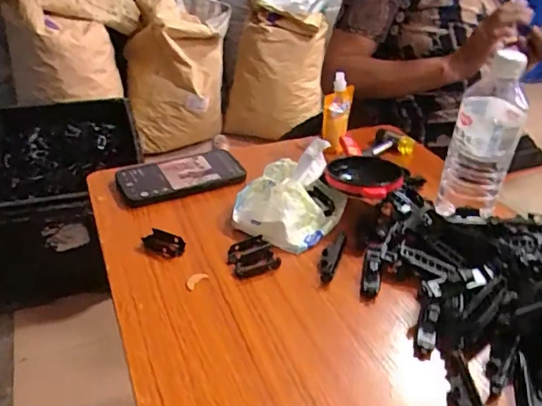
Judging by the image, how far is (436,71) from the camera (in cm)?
86.7

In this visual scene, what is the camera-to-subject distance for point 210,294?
512mm

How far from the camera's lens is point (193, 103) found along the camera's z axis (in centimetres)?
205.4

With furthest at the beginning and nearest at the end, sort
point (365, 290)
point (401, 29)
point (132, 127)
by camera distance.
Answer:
point (132, 127), point (401, 29), point (365, 290)

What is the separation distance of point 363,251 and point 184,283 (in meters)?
0.20

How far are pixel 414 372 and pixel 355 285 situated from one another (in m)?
0.11

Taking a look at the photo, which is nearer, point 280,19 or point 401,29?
point 401,29

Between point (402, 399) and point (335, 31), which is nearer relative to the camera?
point (402, 399)

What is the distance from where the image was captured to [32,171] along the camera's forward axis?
156.6cm

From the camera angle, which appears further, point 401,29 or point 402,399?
point 401,29

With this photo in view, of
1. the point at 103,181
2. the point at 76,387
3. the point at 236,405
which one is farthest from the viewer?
the point at 76,387

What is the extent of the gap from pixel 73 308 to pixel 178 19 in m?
1.18

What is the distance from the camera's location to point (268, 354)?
450 mm

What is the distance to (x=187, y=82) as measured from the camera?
2.04 metres

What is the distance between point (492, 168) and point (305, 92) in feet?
5.49

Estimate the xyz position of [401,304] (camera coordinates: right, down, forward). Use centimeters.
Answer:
(13.0, 10.1, 49.6)

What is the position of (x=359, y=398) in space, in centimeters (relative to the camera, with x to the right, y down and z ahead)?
(7.3, 16.1, 41.5)

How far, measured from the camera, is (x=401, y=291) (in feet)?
1.68

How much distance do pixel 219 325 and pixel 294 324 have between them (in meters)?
0.07

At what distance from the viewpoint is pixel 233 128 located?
8.356ft

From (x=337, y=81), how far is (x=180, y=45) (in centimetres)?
148.8

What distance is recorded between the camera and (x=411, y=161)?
2.564 ft

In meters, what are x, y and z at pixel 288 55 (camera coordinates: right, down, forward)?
(0.072, -0.613, 2.075)
